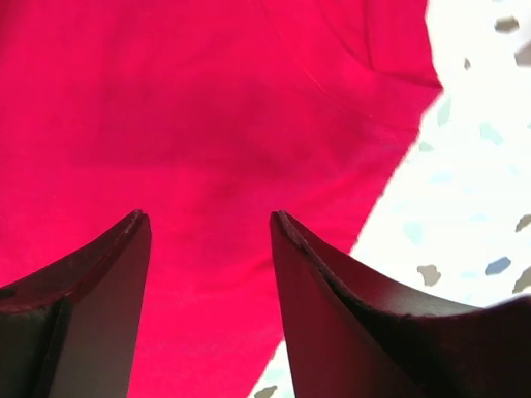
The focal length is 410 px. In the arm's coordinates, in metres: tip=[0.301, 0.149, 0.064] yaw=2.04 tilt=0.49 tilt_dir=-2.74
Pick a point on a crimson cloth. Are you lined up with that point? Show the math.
Crimson cloth: at (212, 72)
Going straight down, the gripper lands at: (206, 167)
Error right in the picture ≈ 0.003 m
Error up in the picture ≈ 0.046 m
Picture right, in the arm's axes = (cos(yaw), sin(yaw)) = (cos(2.04), sin(2.04)) = (-0.452, 0.892)
Picture up, in the arm's axes = (-sin(yaw), cos(yaw)) = (-0.892, -0.452)
Move = error right × picture right + error up × picture up = 0.003 × (-0.452, 0.892) + 0.046 × (-0.892, -0.452) = (-0.042, -0.018) m
Goal = tip + move = (0.301, 0.149) + (-0.042, -0.018) = (0.259, 0.131) m
Length of the move = √((-0.042)² + (-0.018)²) = 0.046 m
Lined up (within 0.02 m)? 0.046 ≥ 0.02, so no
